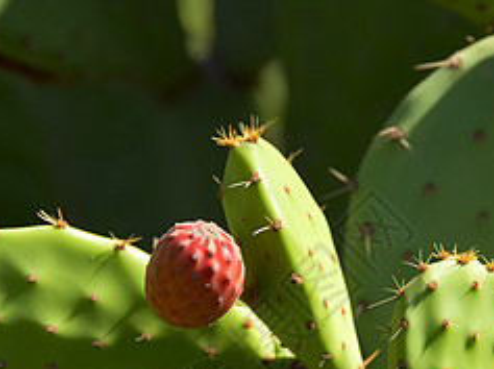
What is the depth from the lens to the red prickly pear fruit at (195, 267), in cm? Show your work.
Edges: (195, 220), (195, 329)
Real size parallel to the image plane: about 4.0 cm
Apparent size = 329 - 220 = 109 px
Focal length: about 5030 px
Distance = focal length * real size / apparent size = 5030 * 4.0 / 109 = 184.6 cm
